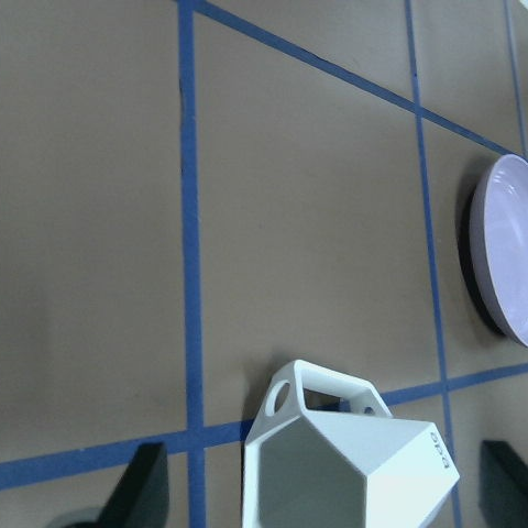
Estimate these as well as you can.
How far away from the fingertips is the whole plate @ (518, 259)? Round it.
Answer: approximately 18 inches
